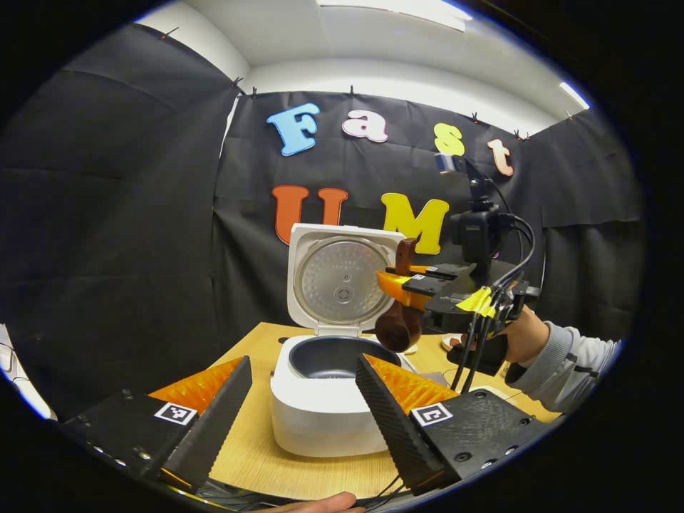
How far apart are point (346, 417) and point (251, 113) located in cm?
131.7

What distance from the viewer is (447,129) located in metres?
0.95

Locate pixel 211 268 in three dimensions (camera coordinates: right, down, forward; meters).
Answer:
(-0.562, 0.057, 0.874)

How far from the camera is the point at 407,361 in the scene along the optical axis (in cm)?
36.6

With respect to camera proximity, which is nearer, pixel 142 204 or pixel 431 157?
pixel 142 204

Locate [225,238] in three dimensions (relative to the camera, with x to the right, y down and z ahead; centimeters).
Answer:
(-50.5, -9.3, 90.0)

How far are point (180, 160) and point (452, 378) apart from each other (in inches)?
47.63

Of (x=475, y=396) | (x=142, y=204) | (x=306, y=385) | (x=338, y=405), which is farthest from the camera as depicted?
(x=142, y=204)

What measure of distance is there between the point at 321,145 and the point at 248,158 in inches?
13.52

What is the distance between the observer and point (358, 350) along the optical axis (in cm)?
45.3

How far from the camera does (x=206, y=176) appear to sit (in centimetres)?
78.0

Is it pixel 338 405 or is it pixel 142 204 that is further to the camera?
pixel 142 204

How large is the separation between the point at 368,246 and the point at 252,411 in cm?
43.8

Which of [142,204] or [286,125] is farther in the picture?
[286,125]

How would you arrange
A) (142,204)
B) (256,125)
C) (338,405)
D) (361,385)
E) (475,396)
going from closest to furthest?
(475,396) < (361,385) < (338,405) < (142,204) < (256,125)

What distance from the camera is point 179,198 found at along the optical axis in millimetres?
664

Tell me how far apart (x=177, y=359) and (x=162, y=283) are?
14.58 inches

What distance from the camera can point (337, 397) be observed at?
0.21m

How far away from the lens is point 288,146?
91.6 centimetres

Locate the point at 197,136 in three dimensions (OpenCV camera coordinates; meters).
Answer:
(-0.569, -0.573, 0.671)

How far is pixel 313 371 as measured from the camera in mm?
416

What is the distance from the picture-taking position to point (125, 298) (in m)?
0.46

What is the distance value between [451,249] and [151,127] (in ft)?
4.54
